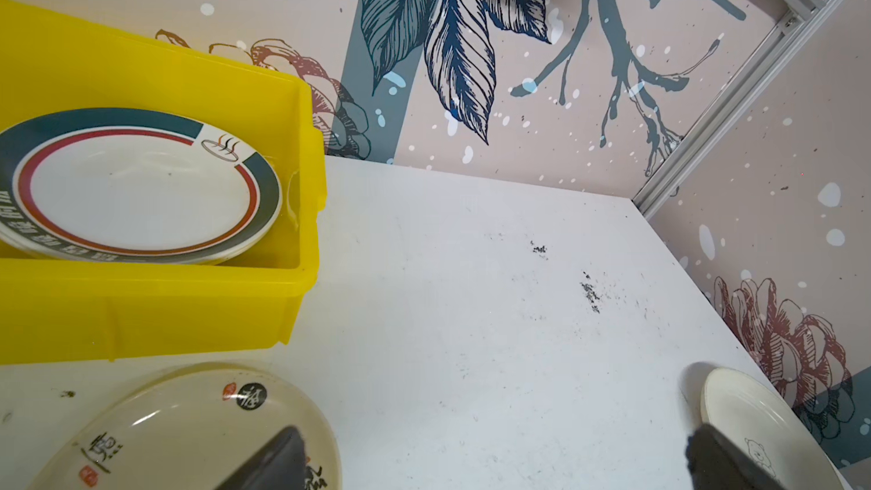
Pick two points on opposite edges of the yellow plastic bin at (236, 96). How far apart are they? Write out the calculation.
Physical size ≈ 24.5 cm
Edge pixels: (132, 35), (132, 356)
Size in pixels = 356 - 35 = 321 px
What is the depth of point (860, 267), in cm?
57.0
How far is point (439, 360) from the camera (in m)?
0.368
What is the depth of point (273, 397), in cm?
27.5
